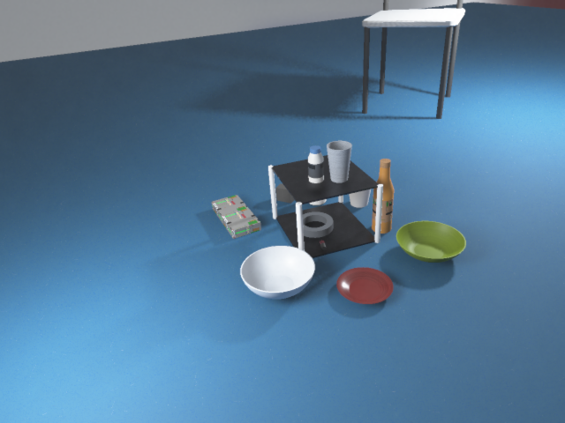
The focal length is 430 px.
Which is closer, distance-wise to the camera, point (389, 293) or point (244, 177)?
point (389, 293)

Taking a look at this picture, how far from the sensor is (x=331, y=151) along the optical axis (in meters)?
1.164

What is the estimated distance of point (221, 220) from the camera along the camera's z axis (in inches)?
56.66

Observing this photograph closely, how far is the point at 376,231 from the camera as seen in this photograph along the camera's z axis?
1.256 meters

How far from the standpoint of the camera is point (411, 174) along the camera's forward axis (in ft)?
5.379

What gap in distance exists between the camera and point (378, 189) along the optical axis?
118.5 cm

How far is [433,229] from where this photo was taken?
126.6 centimetres

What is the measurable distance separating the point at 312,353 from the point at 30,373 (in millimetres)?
624

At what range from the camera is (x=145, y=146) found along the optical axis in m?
2.098

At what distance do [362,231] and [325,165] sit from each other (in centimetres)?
23.5

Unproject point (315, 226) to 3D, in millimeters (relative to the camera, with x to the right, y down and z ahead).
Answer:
(106, 47, 1369)

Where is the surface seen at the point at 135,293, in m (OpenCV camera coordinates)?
(-0.397, 0.221, 1.155)

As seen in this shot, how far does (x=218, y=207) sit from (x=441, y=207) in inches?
29.53

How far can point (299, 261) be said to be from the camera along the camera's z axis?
116.9 centimetres

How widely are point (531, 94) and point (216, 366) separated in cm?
232.1

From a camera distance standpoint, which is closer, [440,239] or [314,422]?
[314,422]

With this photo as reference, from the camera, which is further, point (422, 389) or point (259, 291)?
point (259, 291)
